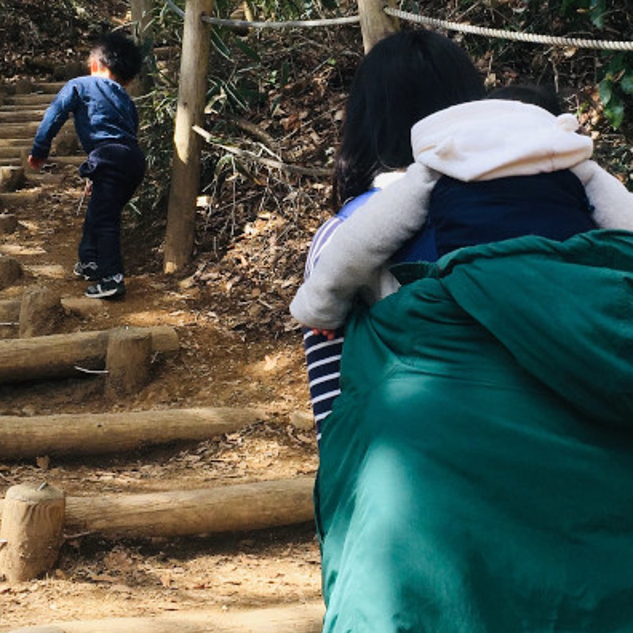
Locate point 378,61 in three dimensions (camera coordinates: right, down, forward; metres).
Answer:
(0.10, -0.42, 1.97)

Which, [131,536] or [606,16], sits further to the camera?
[606,16]

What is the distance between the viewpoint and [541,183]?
1719mm

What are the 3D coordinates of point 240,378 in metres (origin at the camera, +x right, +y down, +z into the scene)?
(-0.29, 0.23, 4.74)

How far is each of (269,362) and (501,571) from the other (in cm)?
339

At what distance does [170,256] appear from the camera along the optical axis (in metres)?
5.77

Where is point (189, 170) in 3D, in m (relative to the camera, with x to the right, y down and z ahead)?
(-0.60, -0.69, 5.68)

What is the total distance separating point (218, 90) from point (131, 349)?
6.85 ft

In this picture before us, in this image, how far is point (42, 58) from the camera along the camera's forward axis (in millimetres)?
11110

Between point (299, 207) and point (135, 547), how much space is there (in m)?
2.33

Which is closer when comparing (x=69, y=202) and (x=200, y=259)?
(x=200, y=259)

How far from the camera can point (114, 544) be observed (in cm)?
353

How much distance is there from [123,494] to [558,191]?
218 centimetres

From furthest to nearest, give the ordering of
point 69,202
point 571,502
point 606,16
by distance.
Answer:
point 69,202 → point 606,16 → point 571,502

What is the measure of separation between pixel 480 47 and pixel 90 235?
6.35ft

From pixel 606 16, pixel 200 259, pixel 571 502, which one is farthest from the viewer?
pixel 200 259

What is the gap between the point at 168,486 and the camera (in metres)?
3.79

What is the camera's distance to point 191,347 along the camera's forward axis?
4.92 metres

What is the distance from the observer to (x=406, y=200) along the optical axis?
1.75 metres

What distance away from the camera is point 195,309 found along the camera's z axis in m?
5.34

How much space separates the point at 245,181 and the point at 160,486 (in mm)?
2348

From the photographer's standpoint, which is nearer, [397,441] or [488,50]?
[397,441]

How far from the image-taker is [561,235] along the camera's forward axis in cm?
169
